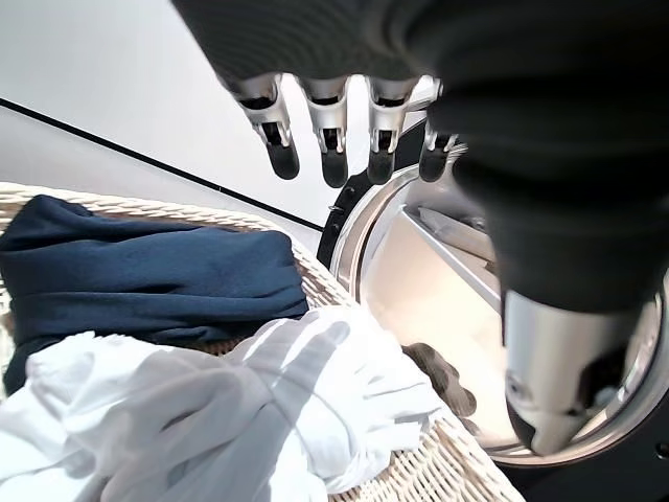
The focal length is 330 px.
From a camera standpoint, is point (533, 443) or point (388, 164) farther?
point (388, 164)

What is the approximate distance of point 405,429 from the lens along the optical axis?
0.233m

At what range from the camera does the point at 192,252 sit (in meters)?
0.260

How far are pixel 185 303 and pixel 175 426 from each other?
114 mm

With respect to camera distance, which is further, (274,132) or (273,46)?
(274,132)

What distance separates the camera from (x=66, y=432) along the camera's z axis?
0.138 m

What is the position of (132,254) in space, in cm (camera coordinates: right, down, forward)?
(-14.8, -1.0, 23.3)

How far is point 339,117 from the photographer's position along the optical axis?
6.00 inches

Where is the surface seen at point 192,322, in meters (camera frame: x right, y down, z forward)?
(-0.110, 0.039, 0.242)

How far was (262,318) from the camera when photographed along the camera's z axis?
27.1 cm

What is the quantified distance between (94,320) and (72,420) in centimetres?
9.1

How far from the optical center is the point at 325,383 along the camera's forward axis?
19.9 cm

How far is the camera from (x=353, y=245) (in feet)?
1.505

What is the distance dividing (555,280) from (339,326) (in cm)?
18.8

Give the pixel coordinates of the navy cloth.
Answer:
(145, 277)

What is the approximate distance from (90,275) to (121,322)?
37 mm

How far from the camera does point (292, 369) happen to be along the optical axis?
19.7cm
